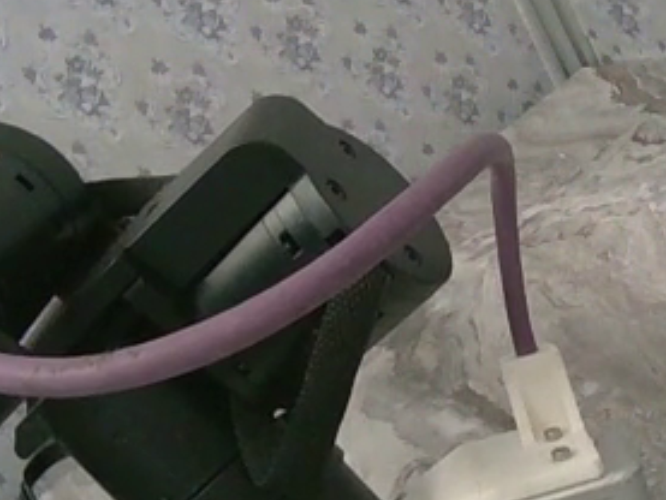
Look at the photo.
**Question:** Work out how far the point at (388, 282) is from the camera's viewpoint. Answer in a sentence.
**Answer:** Seen from the camera, the point at (388, 282) lies at a depth of 23.7 centimeters.

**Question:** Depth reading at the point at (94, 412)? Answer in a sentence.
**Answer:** The range from the camera to the point at (94, 412) is 25.2 centimeters.

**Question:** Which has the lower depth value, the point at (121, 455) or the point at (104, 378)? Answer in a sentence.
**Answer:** In the comparison between the point at (121, 455) and the point at (104, 378), the closer to the camera is the point at (104, 378).

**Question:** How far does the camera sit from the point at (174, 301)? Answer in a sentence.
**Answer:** In camera coordinates, the point at (174, 301) has a depth of 24.5 centimeters.

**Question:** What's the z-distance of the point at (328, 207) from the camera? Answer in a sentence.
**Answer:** In this image, the depth of the point at (328, 207) is roughly 22.6 centimeters.

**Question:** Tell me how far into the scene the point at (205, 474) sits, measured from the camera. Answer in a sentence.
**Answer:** The point at (205, 474) has a depth from the camera of 25.7 centimeters.

